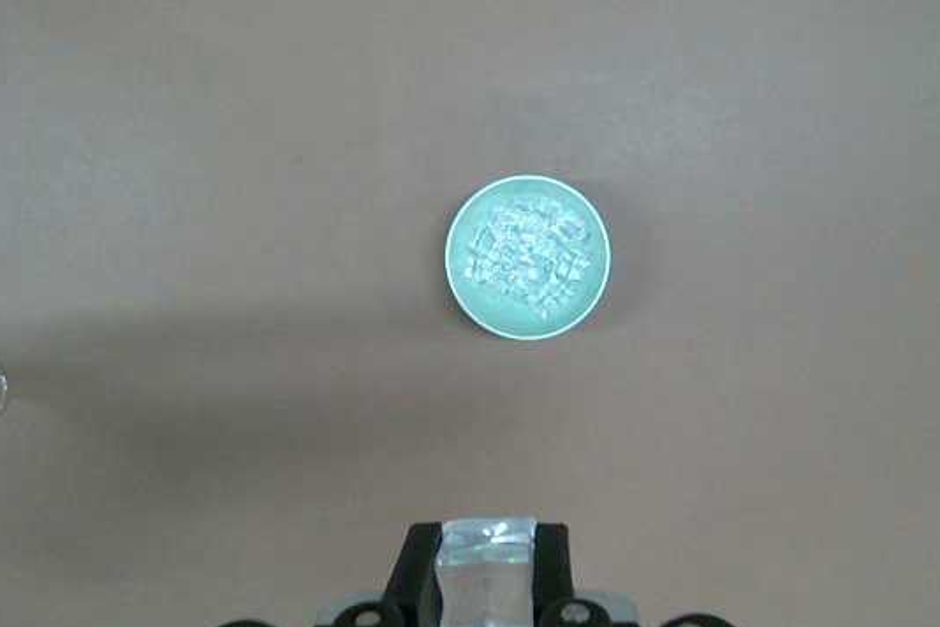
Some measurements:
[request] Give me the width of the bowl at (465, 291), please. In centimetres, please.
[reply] approx. 13.6cm
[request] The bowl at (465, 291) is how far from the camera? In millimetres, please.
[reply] approx. 576mm
